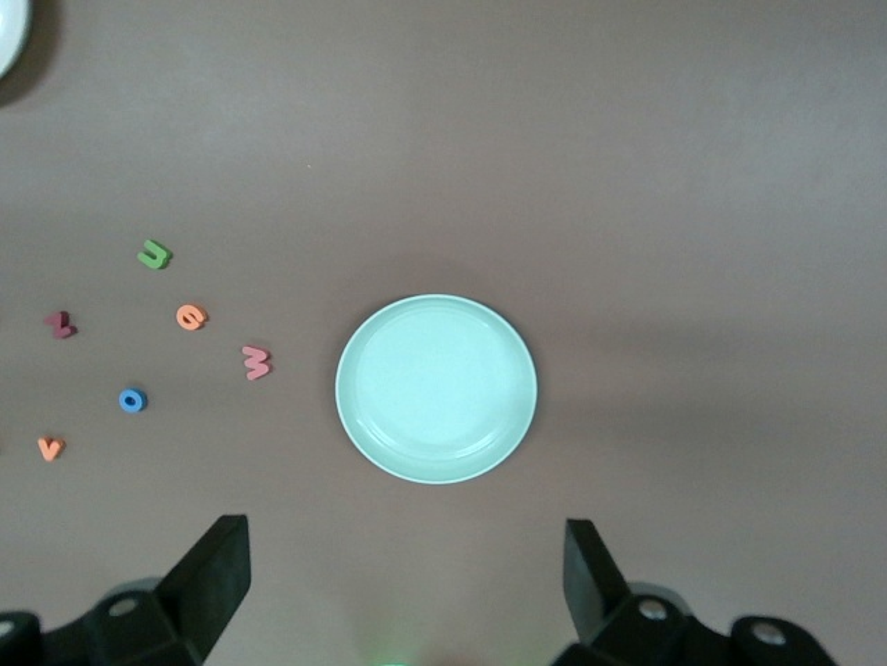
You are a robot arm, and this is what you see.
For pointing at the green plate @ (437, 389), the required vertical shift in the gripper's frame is down.
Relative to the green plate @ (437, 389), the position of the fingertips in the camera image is lower.
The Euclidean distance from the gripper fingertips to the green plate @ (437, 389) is 39cm.
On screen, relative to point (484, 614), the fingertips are higher.
